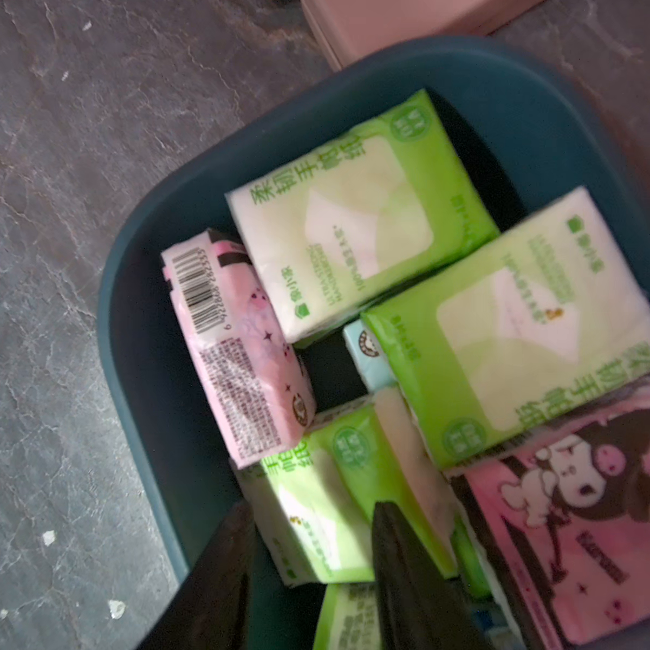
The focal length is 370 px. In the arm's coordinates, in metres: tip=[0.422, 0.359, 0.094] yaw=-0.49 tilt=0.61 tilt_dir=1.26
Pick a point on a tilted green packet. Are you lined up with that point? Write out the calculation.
Tilted green packet: pixel (311, 507)
Spot straight below the gripper: (319, 493)
Error right in the picture: about -0.003 m
Error up in the picture: about -0.006 m
Picture right, in the arm's axes = (cos(yaw), sin(yaw)) = (cos(-0.49), sin(-0.49)) = (0.882, -0.471)
Picture up, in the arm's axes = (-sin(yaw), cos(yaw)) = (0.471, 0.882)
Move = error right * picture right + error up * picture up = -0.003 * (0.882, -0.471) + (-0.006) * (0.471, 0.882) = (-0.005, -0.004) m
New position = tip + move = (0.422, 0.359) + (-0.005, -0.004) = (0.417, 0.355) m
Distance to move = sqrt((-0.005)^2 + (-0.004)^2) = 0.006 m
Lined up (within 0.02 m)? 0.006 < 0.02, so yes
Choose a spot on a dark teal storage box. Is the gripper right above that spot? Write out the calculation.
Dark teal storage box: pixel (132, 253)
Spot straight below the gripper: (319, 493)
Error right in the picture: about -0.061 m
Error up in the picture: about 0.073 m
Picture right, in the arm's axes = (cos(yaw), sin(yaw)) = (cos(-0.49), sin(-0.49)) = (0.882, -0.471)
Picture up, in the arm's axes = (-sin(yaw), cos(yaw)) = (0.471, 0.882)
Move = error right * picture right + error up * picture up = -0.061 * (0.882, -0.471) + 0.073 * (0.471, 0.882) = (-0.019, 0.093) m
New position = tip + move = (0.422, 0.359) + (-0.019, 0.093) = (0.403, 0.452) m
Distance to move = sqrt((-0.019)^2 + 0.093^2) = 0.095 m
Lined up (within 0.02 m)? 0.095 >= 0.02, so no
